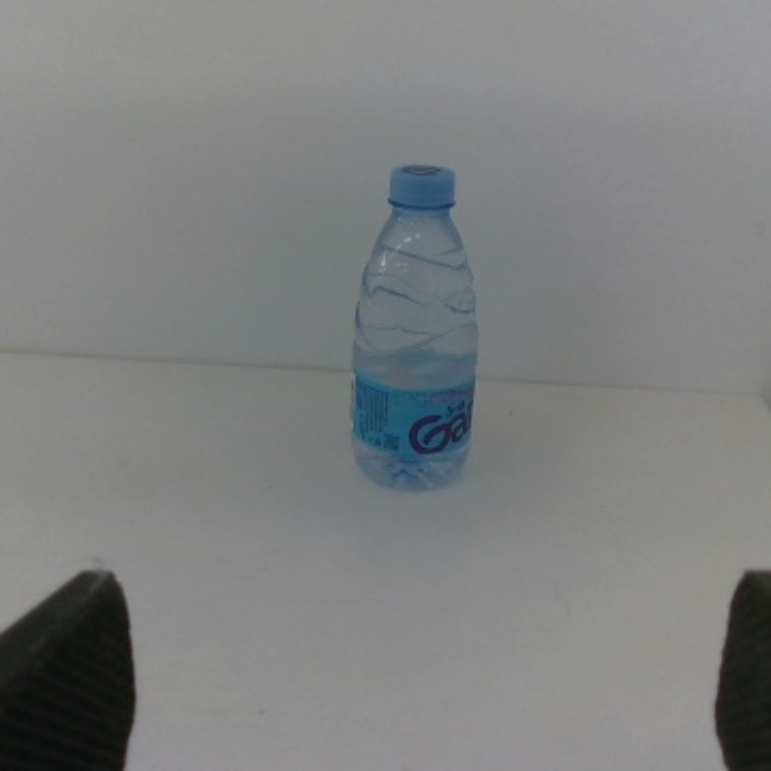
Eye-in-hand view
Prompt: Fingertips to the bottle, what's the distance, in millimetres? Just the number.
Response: 369

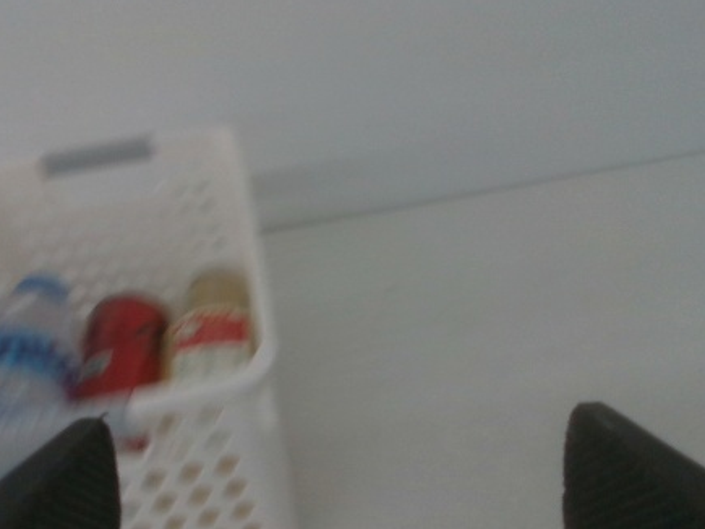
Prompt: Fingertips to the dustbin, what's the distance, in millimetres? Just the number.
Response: 181

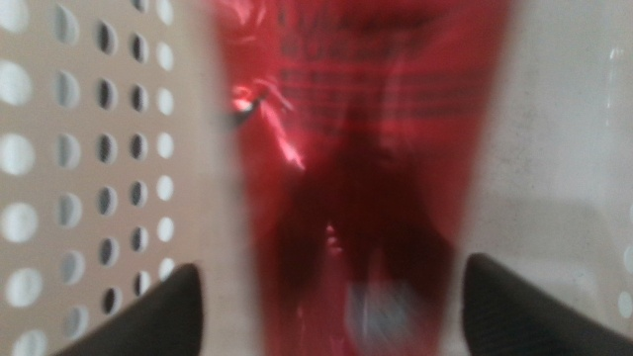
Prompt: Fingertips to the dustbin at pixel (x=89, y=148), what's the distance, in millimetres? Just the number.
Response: 72

